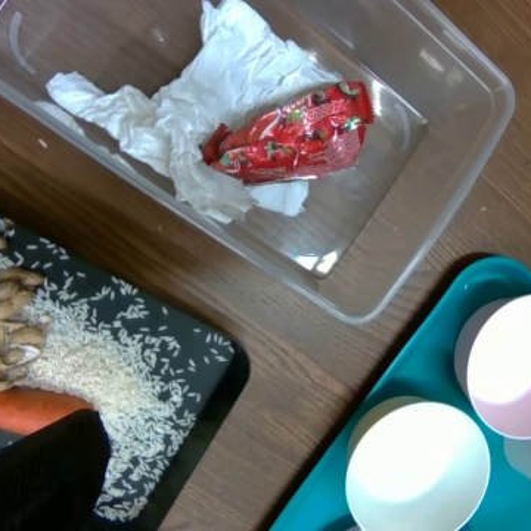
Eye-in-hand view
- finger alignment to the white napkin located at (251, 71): 59 millimetres to the left; 48 millimetres up
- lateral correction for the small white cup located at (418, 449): right
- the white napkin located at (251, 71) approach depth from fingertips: 284 millimetres
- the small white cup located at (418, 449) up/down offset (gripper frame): 246 millimetres down
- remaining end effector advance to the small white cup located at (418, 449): 226 millimetres
